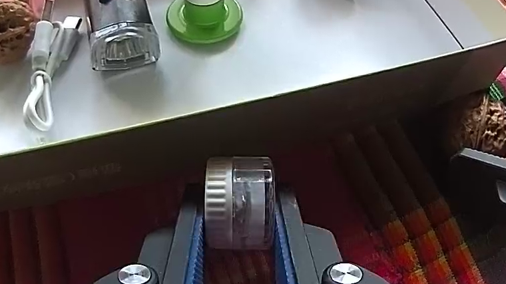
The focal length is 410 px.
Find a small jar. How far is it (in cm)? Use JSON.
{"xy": [240, 203], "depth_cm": 10.3}
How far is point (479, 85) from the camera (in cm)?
15.6
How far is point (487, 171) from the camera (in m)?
0.109
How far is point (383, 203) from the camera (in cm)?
13.0
